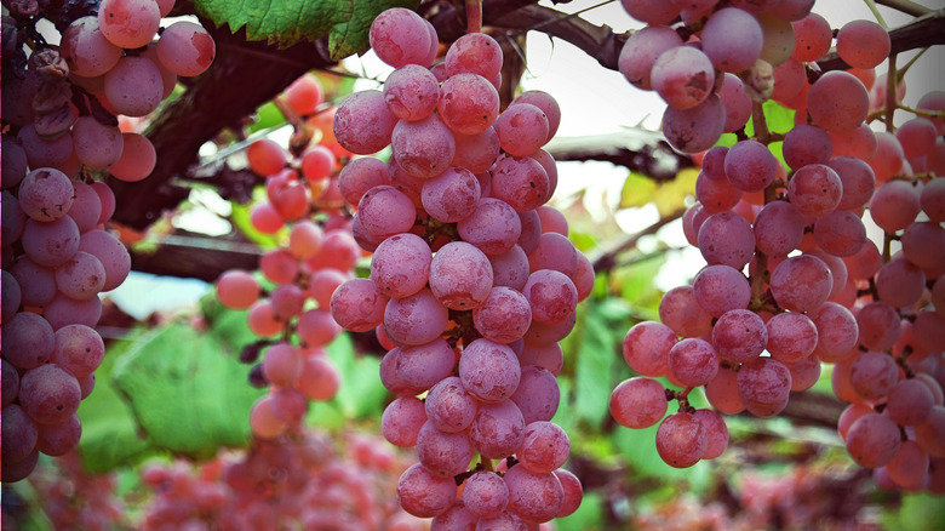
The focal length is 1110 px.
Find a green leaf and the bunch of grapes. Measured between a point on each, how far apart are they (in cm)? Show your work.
Green leaf: pixel (187, 392), depth ≈ 75.0 cm
Bunch of grapes: pixel (462, 278), depth ≈ 33.6 cm
Offset across the image ≈ 20.6 cm
Depth offset = 75.0 - 33.6 = 41.4 cm
Total distance = √(offset across the image² + depth offset²) = √(20.6² + 41.4²) = 46.2 cm
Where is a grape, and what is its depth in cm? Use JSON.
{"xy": [645, 53], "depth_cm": 33.2}
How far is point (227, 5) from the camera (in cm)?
38.9
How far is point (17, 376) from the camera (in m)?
0.363
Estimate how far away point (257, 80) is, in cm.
51.1
